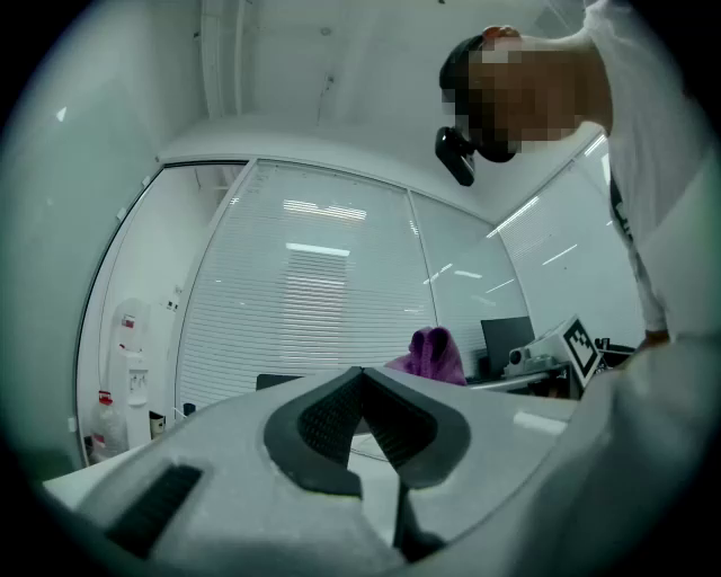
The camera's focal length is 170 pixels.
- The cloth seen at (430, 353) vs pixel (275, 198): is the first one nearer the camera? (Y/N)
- Y
